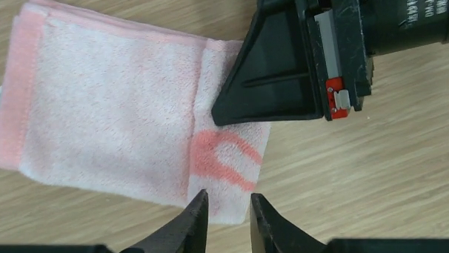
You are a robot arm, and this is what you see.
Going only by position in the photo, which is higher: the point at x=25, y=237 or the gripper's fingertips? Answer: In the photo, the gripper's fingertips appear higher than the point at x=25, y=237.
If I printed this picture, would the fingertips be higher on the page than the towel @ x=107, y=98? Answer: No.
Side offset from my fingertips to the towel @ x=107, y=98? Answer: My estimate is 8.7 cm to the left.
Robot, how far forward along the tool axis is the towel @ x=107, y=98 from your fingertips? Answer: Approx. 8.4 cm.
